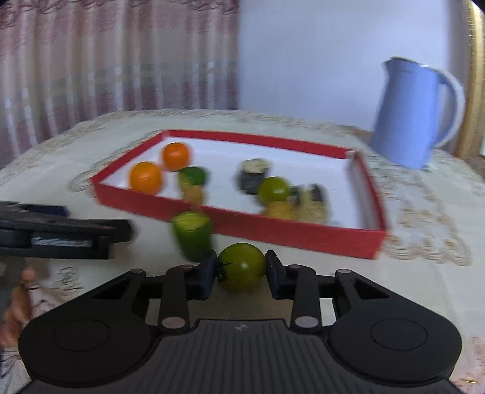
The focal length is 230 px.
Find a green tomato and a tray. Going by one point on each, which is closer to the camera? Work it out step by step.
Green tomato: pixel (243, 263), depth: about 12.4 cm
Tray: pixel (356, 233), depth: about 16.8 cm
Depths: 12.4 < 16.8
Closer to the camera: green tomato
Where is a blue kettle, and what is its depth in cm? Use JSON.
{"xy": [406, 134], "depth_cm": 35.8}
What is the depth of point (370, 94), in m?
0.856
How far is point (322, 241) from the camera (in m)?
0.181
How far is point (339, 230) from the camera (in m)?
0.170
